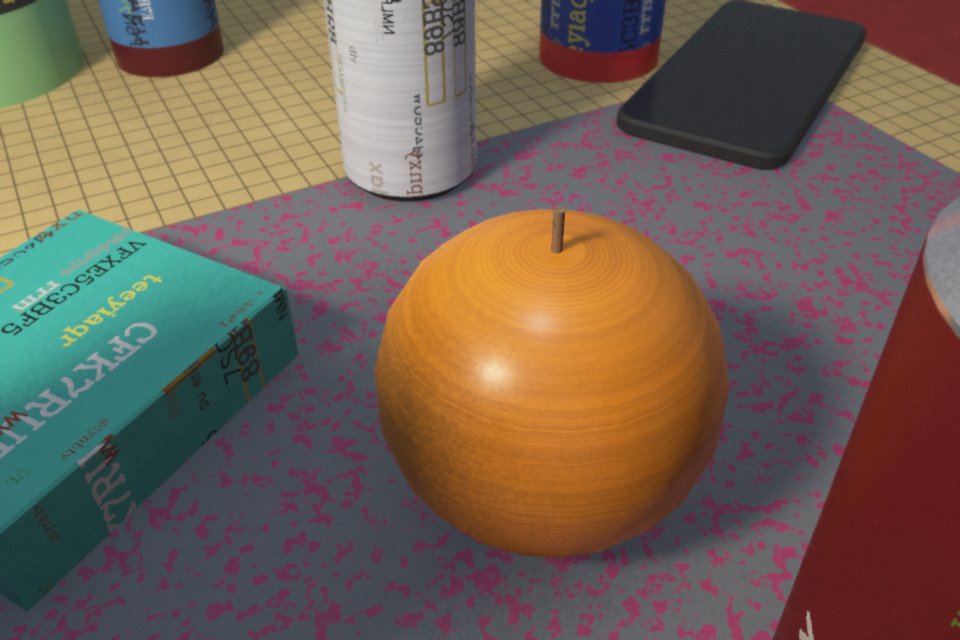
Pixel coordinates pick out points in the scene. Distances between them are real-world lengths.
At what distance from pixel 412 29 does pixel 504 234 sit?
130 mm

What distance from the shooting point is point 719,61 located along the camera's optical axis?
422 millimetres

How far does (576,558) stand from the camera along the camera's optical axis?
8.80 inches

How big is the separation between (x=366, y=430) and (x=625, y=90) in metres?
0.24

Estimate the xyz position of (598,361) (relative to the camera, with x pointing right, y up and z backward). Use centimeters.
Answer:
(2.3, -0.8, -17.7)

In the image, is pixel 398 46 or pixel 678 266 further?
pixel 398 46

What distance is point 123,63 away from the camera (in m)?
0.43

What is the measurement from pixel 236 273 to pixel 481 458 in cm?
12.0

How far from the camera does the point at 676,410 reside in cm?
18.3

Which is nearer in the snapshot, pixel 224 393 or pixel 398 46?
pixel 224 393

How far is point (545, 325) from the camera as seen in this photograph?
0.588ft

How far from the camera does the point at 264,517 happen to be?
234mm

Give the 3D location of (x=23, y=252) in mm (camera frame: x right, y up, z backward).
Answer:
(-140, 21, -276)

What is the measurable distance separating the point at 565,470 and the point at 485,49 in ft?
1.06

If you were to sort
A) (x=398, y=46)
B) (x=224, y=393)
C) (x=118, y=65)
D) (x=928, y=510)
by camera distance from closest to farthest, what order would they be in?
(x=928, y=510) < (x=224, y=393) < (x=398, y=46) < (x=118, y=65)

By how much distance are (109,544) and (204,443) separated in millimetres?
37

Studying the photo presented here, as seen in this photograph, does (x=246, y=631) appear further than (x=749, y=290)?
No

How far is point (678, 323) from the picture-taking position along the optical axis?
187mm

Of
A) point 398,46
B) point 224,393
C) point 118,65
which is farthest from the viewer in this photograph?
point 118,65

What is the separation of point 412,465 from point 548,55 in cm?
28.9

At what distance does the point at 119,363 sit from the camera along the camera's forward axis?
0.24 m

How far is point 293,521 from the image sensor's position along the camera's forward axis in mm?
233

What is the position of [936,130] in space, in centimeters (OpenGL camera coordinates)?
(19.7, 8.2, -38.9)
